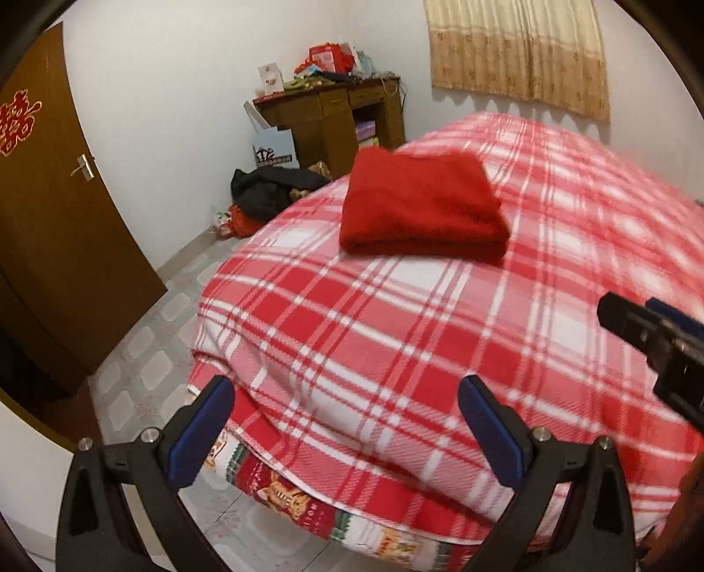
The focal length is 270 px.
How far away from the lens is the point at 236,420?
0.223m

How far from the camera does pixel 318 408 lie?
203 millimetres

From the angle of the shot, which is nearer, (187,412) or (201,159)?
(187,412)

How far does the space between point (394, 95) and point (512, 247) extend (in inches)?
94.70

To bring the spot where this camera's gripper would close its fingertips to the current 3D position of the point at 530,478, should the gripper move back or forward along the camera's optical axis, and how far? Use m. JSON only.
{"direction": "back", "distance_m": 0.084}

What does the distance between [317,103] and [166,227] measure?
4.153 ft

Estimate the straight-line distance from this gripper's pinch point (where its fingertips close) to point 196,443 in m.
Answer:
0.078

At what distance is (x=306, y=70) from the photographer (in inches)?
62.23

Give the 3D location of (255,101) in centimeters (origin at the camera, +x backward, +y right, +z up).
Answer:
(-151.7, -65.5, 147.4)

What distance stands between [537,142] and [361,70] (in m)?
2.022

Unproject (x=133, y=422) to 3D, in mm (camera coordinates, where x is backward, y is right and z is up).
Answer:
(-861, -974, -565)

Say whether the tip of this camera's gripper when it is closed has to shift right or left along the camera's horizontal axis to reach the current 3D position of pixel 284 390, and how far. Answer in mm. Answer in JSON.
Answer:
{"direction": "left", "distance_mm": 53}

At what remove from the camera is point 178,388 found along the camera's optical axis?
97.4 cm

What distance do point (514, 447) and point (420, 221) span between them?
0.241m

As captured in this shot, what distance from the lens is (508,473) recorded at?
6.0 cm

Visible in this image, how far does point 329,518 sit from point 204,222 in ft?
6.371

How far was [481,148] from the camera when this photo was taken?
0.521 metres

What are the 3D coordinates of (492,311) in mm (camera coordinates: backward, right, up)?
(-218, 135, -10)

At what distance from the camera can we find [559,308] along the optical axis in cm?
20.5

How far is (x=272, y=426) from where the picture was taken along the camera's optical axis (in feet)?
0.720

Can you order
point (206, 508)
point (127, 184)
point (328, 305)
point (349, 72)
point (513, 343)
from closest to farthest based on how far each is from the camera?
point (513, 343) < point (328, 305) < point (206, 508) < point (127, 184) < point (349, 72)

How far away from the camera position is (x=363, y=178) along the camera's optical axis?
1.095 ft

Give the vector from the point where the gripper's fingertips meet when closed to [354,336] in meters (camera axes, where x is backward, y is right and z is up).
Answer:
(-0.095, 0.009, 0.004)

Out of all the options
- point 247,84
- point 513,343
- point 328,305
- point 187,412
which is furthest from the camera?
point 247,84

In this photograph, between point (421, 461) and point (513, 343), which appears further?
point (513, 343)

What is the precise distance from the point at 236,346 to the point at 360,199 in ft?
0.703

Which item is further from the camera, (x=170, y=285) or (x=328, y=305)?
(x=170, y=285)
